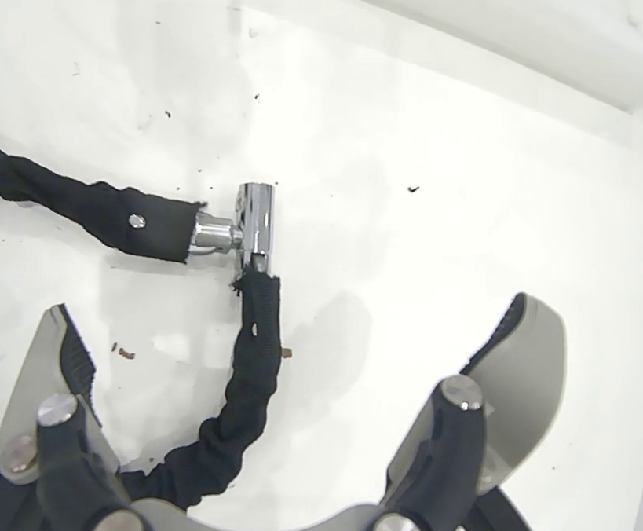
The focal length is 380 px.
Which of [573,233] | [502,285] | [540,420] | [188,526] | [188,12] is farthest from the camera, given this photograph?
[573,233]

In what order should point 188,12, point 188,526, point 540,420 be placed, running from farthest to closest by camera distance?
point 188,12, point 540,420, point 188,526

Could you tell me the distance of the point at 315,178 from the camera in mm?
213

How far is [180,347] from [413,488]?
0.146 m

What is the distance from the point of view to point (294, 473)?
201 mm

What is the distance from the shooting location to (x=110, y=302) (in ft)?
0.564

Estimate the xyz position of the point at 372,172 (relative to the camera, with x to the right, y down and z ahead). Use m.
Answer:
(0.026, -0.054, 0.225)

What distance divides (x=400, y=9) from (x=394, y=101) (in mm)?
55

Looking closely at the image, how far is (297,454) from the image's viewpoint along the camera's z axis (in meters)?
0.202

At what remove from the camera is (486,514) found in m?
0.076

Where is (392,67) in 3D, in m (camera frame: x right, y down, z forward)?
(0.040, -0.117, 0.233)

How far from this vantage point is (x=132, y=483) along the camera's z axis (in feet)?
0.520

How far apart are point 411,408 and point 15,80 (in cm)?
27.3

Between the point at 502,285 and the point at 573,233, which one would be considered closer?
the point at 502,285

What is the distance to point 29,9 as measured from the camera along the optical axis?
0.537ft

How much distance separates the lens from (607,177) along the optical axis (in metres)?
0.292

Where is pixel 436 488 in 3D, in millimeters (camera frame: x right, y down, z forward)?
(20, 40, 68)

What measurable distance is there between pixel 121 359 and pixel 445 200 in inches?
8.09

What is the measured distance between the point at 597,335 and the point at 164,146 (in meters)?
0.313

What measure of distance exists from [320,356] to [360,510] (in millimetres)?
148

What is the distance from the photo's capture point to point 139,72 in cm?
18.2

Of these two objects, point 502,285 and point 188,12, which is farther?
point 502,285

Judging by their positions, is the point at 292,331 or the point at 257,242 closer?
the point at 257,242
